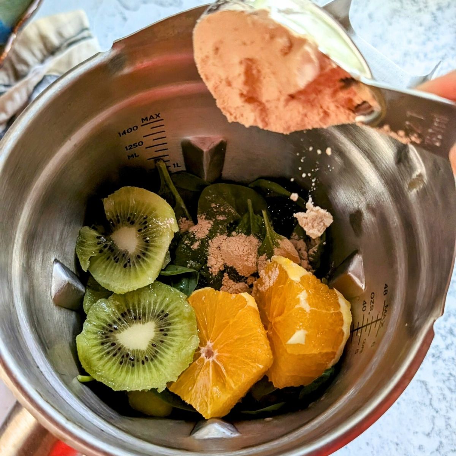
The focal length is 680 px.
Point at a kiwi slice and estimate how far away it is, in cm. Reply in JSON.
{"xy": [139, 338], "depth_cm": 26.6}
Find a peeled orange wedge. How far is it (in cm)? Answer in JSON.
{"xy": [301, 322], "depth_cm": 24.9}
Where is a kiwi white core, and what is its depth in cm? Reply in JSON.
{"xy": [137, 335], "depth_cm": 26.6}
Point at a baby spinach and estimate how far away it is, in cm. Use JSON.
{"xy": [228, 202], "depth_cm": 29.7}
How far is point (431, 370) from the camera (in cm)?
29.6
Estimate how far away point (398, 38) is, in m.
0.330
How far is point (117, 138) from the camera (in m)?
0.271
